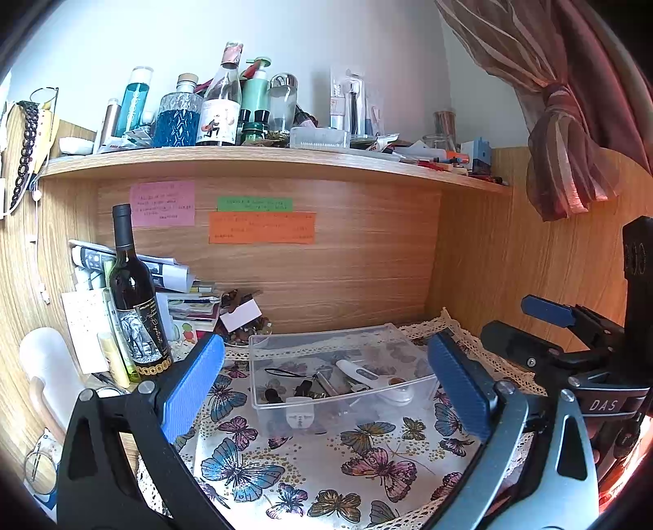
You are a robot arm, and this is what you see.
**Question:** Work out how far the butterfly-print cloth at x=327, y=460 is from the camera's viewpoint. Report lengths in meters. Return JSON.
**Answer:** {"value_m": 0.228}

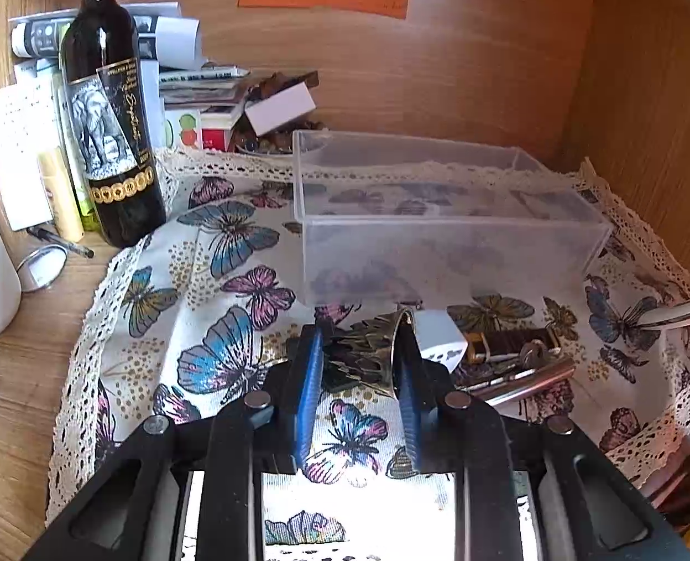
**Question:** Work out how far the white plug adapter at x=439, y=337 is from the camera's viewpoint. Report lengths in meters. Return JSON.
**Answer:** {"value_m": 0.173}

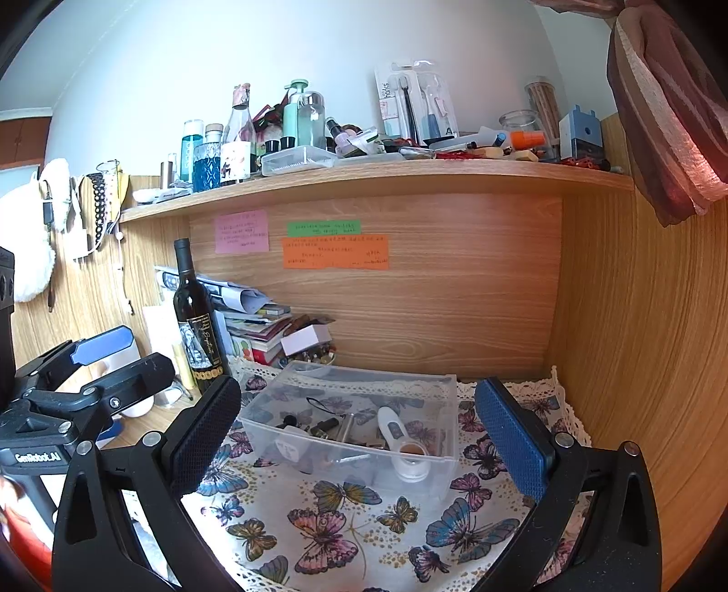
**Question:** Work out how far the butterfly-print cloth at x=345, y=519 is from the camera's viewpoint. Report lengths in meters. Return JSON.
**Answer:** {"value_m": 0.229}

